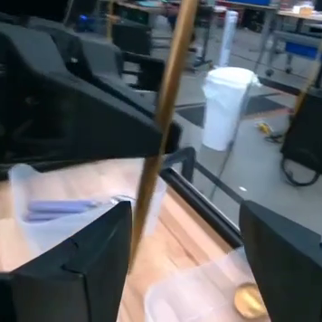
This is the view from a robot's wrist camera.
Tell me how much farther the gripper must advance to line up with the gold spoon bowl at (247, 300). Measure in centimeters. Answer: 17.0 cm
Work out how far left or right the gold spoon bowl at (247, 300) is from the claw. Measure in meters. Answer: right: 0.089 m
